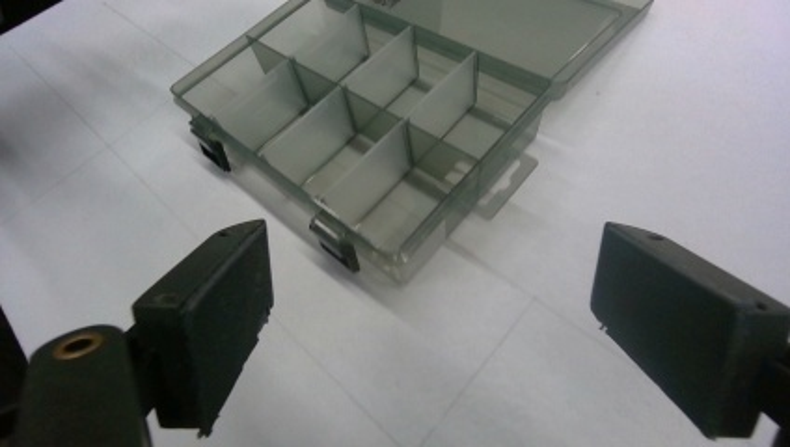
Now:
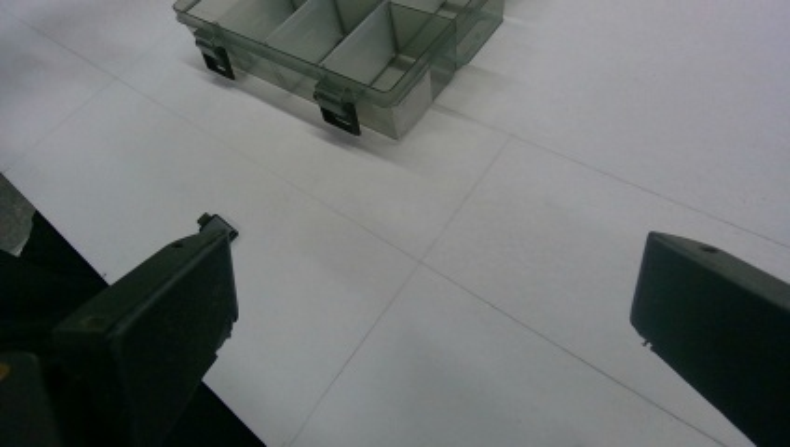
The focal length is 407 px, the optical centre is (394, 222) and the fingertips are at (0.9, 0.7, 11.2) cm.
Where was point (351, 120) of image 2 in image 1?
[349, 261]
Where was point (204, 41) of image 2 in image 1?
[198, 133]
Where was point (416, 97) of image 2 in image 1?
[427, 247]
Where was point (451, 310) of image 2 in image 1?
out of view
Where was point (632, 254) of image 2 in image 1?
out of view
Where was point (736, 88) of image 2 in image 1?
out of view
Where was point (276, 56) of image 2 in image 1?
[273, 173]
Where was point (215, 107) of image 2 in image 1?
[206, 200]
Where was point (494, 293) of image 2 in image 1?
out of view
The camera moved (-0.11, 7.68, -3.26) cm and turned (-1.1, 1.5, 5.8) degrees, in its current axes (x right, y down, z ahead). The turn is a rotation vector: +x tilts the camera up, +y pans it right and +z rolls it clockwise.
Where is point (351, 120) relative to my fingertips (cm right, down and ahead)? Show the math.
Match in image 1: (349, 261)
Lens distortion: small
With the camera's turn undone = (349, 261) rotated by (1.1, -1.5, -5.8) degrees = (342, 258)
Shift in y = 258 - 120 = 138 px
Pixels from centre = 258 - 222 = 36 px
Depth = (focal length · move down - pixels from centre · move ahead) / shift = (407 · 7.68 - 36 · (-3.26)) / 138 = (3125.76 - (-117.36)) / 138 = 3243.12 / 138 = 23.5 cm
Right of the camera = (x - centre x) · depth / focal length = (351 - 394) · 23.5 / 407 = -2.5 cm
Down from the camera = (y - centre y) · depth / focal length = (120 - 222) · 23.5 / 407 = -5.9 cm
From the fingertips = (right, down, depth) - fingertips = (-2.5, -5.9, 23.5) - (0.9, 0.7, 11.2) = (-3.4, -6.6, 12.3) cm
Between the fingers? no
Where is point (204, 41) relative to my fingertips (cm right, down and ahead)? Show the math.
Match in image 1: (198, 133)
Lens distortion: small
With the camera's turn undone = (198, 133) rotated by (1.1, -1.5, -5.8) degrees = (175, 145)
Shift in y = 145 - 41 = 104 px
Pixels from centre = 145 - 222 = -77 px
Depth = (focal length · move down - pixels from centre · move ahead) / shift = (407 · 7.68 - (-77) · (-3.26)) / 104 = (3125.76 - 251.02) / 104 = 2874.74 / 104 = 27.6 cm
Right of the camera ≈ -13.1 cm
Down from the camera ≈ -12.5 cm
From the fingertips = (right, down, depth) - fingertips = (-13.1, -12.5, 27.6) - (0.9, 0.7, 11.2) = (-14.0, -13.2, 16.4) cm
Between the fingers? no
